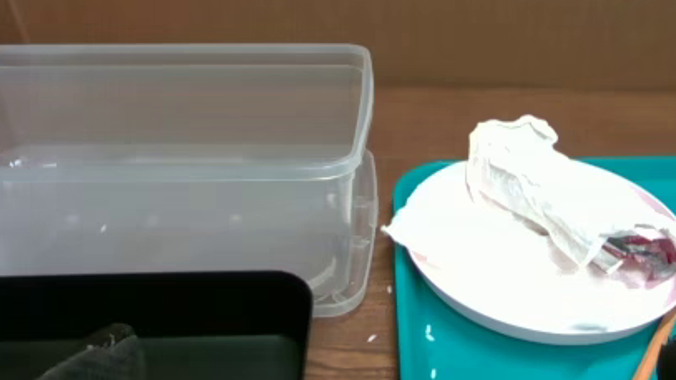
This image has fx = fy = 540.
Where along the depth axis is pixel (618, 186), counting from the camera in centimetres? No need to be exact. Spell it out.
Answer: thirty-eight centimetres
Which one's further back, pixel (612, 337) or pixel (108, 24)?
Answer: pixel (108, 24)
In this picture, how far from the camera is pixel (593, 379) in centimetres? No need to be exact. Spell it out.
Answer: twenty-seven centimetres
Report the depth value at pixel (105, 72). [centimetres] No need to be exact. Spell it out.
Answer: forty-four centimetres
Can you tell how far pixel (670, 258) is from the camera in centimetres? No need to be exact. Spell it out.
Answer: thirty centimetres
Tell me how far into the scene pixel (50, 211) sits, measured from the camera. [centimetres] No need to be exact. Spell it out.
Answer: thirty-one centimetres
